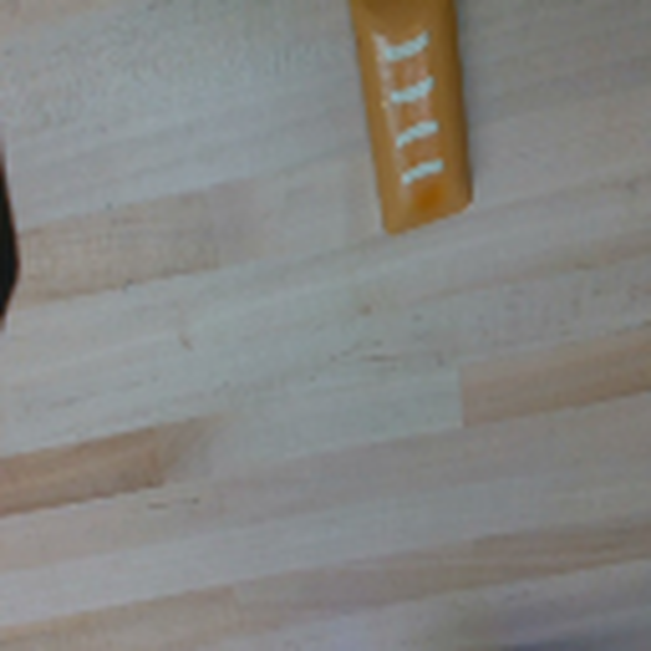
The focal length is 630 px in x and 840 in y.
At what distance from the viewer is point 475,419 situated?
15.74 inches

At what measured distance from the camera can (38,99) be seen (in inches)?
12.88

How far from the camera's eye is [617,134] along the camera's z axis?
331 millimetres

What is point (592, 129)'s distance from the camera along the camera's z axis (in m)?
0.330

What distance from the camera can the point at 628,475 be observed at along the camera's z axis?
415 millimetres

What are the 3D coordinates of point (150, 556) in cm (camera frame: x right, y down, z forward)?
(-12.4, 12.3, 44.6)

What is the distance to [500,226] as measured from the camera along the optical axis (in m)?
0.350

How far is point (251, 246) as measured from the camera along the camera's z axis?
0.357 metres

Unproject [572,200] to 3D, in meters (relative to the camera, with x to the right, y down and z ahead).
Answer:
(0.134, -0.050, 0.344)

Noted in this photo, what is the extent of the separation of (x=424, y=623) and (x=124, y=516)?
22.4 centimetres

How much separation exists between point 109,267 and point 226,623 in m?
0.226

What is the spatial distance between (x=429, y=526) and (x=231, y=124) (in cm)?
24.2

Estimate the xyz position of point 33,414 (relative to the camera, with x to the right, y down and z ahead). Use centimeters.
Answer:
(-18.6, 4.3, 40.2)

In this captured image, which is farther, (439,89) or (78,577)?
(78,577)

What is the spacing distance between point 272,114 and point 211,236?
64 mm

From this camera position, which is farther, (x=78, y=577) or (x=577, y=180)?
(x=78, y=577)

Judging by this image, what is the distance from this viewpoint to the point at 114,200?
0.347m

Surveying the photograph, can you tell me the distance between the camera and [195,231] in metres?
0.354

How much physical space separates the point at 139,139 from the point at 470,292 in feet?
0.638

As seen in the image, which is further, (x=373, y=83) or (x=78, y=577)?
(x=78, y=577)

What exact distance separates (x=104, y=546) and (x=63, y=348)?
12.2 centimetres
